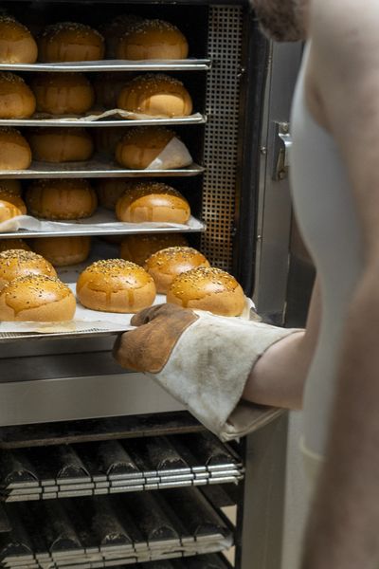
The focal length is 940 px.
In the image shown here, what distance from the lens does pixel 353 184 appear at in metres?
0.84

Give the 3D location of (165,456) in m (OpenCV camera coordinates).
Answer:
(-0.07, 0.47, 2.57)

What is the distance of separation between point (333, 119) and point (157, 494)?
211 cm

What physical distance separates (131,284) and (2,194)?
18.0 inches

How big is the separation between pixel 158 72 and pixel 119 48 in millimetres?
139

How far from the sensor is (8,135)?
8.25ft

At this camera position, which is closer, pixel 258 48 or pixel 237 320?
pixel 237 320

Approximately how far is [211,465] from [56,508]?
1.58ft

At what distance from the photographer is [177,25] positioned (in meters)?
2.67

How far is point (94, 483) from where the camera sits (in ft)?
8.03

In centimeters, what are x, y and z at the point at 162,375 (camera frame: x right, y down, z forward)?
(-6, 19, 201)

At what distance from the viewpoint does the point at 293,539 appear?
8.46 feet

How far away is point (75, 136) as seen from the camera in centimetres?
265

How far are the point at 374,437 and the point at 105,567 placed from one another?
221 centimetres

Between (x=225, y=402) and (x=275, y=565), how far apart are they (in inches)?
40.5

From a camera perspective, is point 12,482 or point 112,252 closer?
point 12,482

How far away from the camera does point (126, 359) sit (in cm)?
214

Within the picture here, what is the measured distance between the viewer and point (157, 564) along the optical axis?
9.05 ft

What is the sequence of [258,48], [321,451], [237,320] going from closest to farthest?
[321,451], [237,320], [258,48]

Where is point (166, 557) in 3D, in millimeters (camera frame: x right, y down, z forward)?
(-65, 757, 2617)

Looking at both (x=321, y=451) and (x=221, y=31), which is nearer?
(x=321, y=451)

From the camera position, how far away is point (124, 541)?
2562 millimetres

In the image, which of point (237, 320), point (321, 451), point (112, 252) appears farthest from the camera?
point (112, 252)
